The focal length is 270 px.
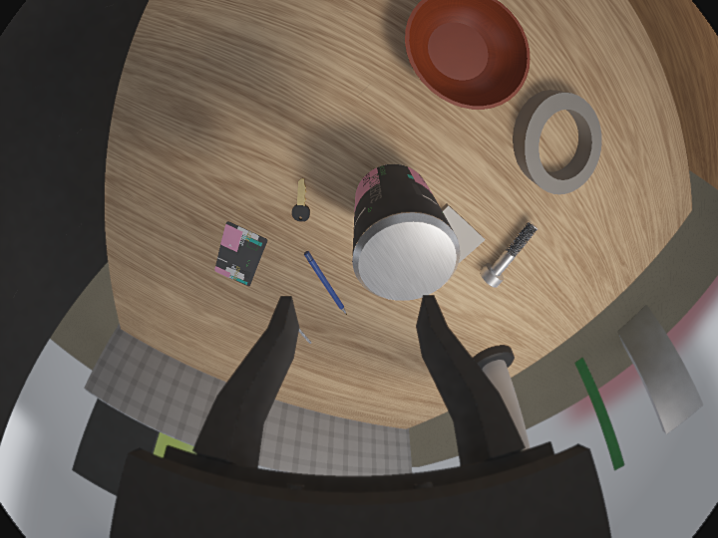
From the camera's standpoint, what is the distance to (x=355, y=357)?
0.44 metres

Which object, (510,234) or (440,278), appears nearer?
(440,278)

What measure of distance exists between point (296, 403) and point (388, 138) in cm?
60.5

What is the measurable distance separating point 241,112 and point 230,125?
0.057ft

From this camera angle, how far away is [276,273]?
0.32 meters

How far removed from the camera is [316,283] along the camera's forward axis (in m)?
0.33

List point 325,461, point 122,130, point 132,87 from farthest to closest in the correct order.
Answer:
point 325,461 > point 122,130 > point 132,87

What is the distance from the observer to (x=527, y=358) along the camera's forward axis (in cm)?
46.9

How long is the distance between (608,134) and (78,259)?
970mm

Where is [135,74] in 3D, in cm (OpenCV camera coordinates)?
(-23.5, -20.5, 15.3)

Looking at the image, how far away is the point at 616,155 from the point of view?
0.655 ft

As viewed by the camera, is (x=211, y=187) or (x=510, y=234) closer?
(x=211, y=187)

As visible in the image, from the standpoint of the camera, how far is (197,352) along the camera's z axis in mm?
458

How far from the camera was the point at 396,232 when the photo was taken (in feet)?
0.52

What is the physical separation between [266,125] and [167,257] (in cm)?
23.8

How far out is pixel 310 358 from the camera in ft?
1.46

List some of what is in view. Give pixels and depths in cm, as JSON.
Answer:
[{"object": "card", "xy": [239, 253], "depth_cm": 30.2}, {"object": "key", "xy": [300, 204], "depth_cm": 26.1}, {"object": "can", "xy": [401, 235], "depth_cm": 15.9}, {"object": "bowl", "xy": [468, 51], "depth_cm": 16.0}, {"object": "bolt", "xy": [507, 257], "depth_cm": 27.8}, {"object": "pen", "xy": [324, 280], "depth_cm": 32.0}]

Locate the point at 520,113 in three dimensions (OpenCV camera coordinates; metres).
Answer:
(0.154, -0.150, 0.192)
